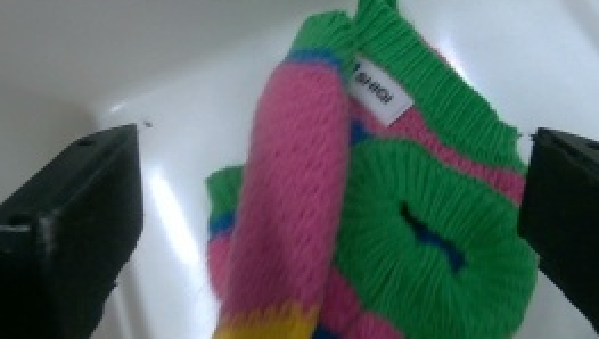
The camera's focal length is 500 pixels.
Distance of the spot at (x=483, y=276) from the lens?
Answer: Around 14.5 cm.
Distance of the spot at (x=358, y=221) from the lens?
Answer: Around 14.3 cm.
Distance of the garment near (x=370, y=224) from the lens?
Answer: Around 14.4 cm.
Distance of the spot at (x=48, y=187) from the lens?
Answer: Around 7.1 cm.
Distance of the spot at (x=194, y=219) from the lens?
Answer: Around 20.4 cm.
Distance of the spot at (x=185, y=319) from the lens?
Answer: Around 19.3 cm.
